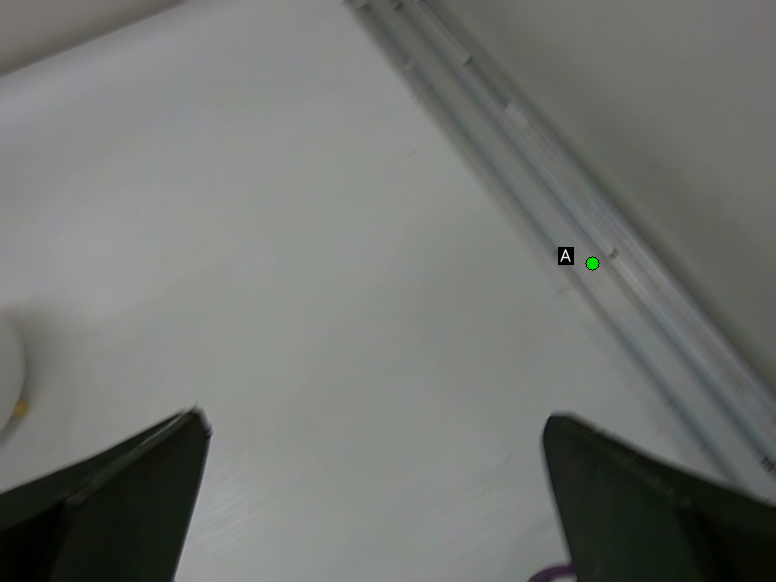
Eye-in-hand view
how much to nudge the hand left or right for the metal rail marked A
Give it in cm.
right: 17.7 cm
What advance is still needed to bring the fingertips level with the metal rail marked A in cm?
27.1 cm
